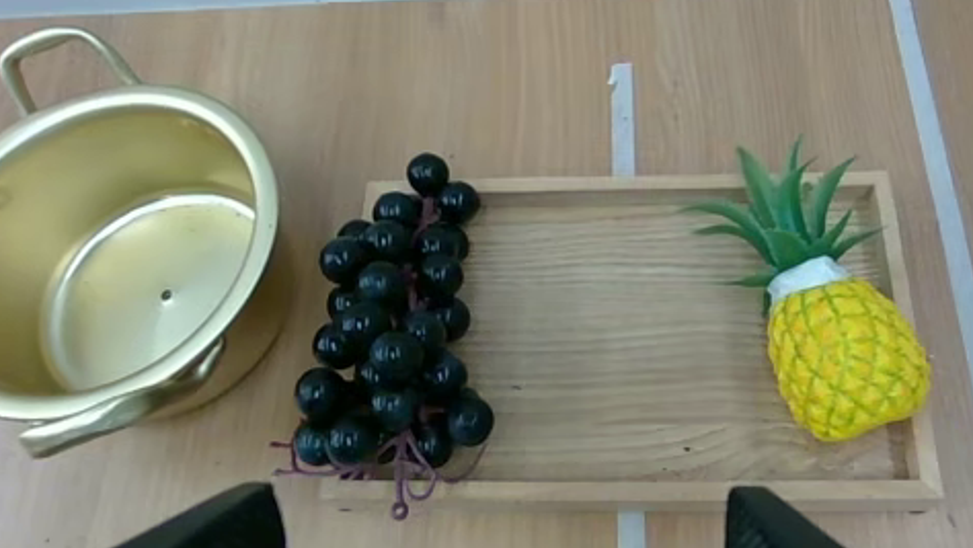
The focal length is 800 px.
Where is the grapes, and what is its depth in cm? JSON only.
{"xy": [388, 349], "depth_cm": 31.1}
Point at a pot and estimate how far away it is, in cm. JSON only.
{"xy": [56, 185], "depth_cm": 39.1}
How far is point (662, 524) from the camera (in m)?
0.35
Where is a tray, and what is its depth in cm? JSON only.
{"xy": [651, 339], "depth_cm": 37.7}
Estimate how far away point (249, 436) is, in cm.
37.8
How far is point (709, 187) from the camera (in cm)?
39.2
